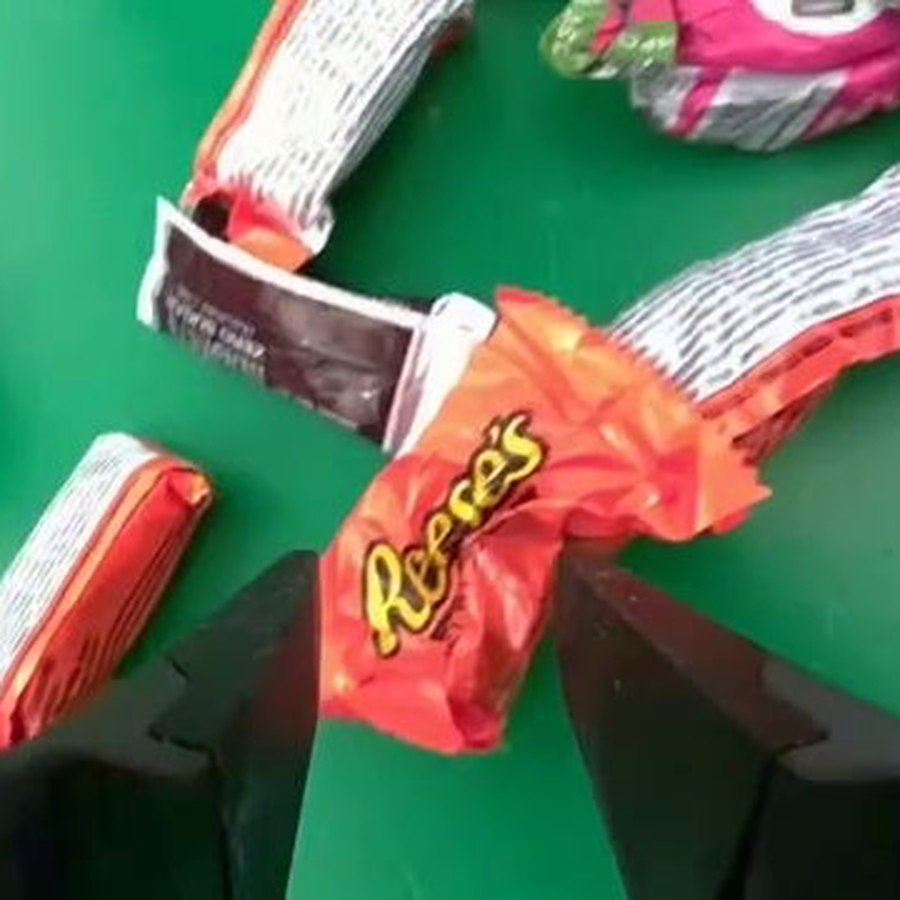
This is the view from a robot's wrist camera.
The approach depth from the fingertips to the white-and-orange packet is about 10 millimeters.
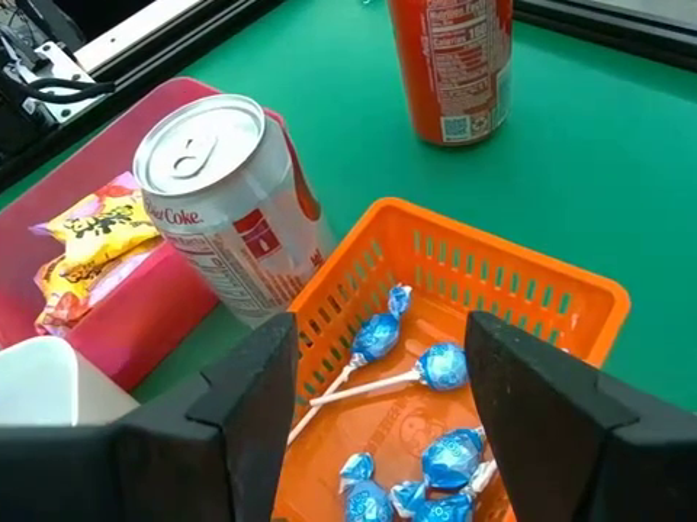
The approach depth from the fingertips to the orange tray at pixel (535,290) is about 93 millimeters.
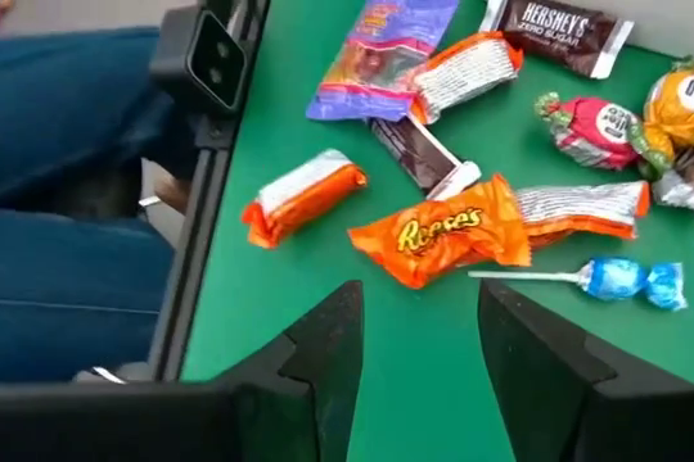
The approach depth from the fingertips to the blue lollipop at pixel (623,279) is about 71 millimeters.
